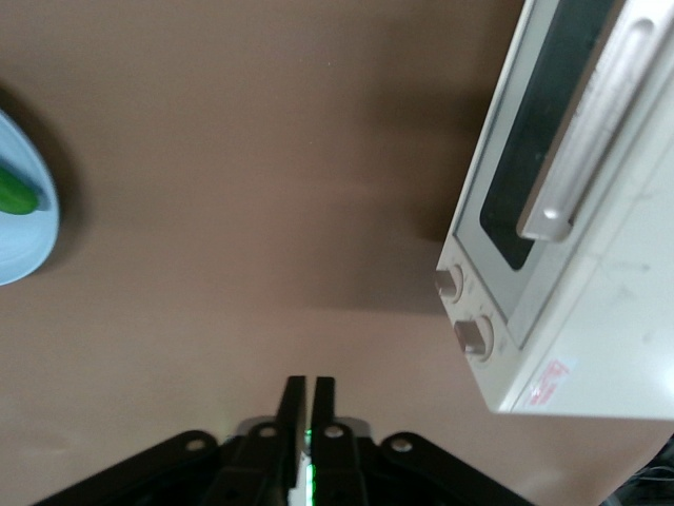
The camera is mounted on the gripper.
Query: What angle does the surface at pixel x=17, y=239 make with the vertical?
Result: 74 degrees
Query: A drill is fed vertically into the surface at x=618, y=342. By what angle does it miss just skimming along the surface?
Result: 89 degrees
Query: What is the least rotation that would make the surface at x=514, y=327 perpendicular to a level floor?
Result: 3 degrees
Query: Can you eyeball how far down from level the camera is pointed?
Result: 57 degrees
